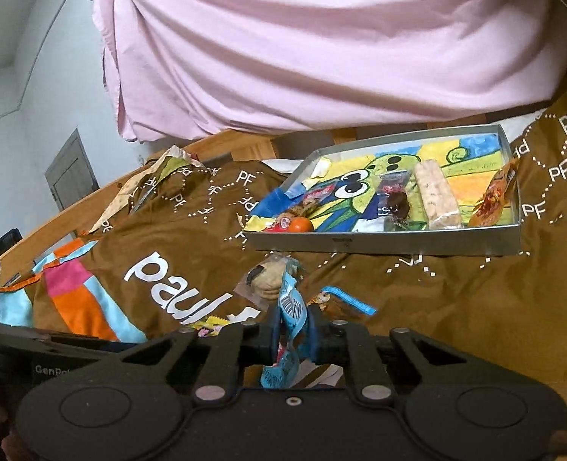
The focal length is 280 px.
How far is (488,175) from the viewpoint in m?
0.28

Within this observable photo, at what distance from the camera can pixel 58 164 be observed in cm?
134.2

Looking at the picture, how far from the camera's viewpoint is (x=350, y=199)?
39.4cm

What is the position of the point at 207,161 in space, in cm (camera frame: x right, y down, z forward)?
(-20.0, -18.3, 71.6)

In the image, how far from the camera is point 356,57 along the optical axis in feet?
1.43

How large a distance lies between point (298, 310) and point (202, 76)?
65.1 centimetres

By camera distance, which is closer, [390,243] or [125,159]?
[390,243]

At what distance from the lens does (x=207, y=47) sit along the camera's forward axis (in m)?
0.53

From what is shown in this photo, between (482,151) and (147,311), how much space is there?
0.51 meters

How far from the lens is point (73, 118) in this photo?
1.05 m

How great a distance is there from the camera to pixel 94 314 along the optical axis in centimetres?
30.1

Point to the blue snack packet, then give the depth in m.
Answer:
(289,315), 0.126 m

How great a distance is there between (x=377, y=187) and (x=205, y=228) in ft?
0.92

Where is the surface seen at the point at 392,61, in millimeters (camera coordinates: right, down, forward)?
(188, -300, 408)

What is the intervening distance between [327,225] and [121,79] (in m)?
0.73

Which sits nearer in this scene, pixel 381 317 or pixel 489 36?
pixel 381 317

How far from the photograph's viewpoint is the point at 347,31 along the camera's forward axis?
42.8 cm

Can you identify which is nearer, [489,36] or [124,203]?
[489,36]
